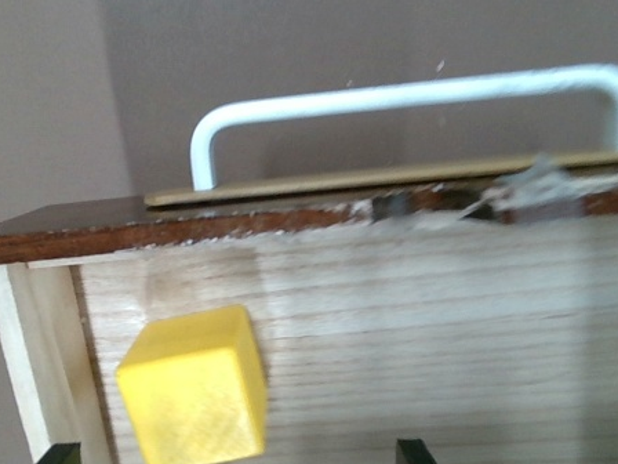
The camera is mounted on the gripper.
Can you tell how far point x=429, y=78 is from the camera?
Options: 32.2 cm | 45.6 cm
32.2 cm
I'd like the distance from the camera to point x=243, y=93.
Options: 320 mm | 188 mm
320 mm
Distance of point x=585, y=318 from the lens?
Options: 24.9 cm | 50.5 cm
24.9 cm
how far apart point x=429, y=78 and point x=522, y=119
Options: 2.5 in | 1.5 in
2.5 in
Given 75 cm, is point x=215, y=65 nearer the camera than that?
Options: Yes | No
Yes
